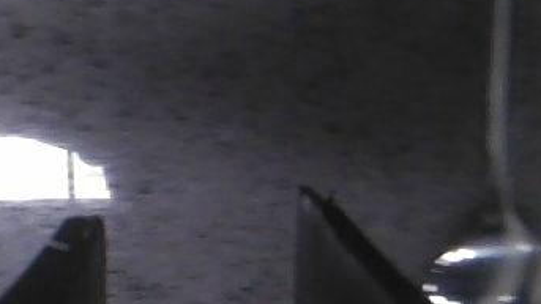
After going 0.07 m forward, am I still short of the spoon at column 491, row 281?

Yep

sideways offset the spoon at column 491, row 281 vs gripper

Right by 0.084 m

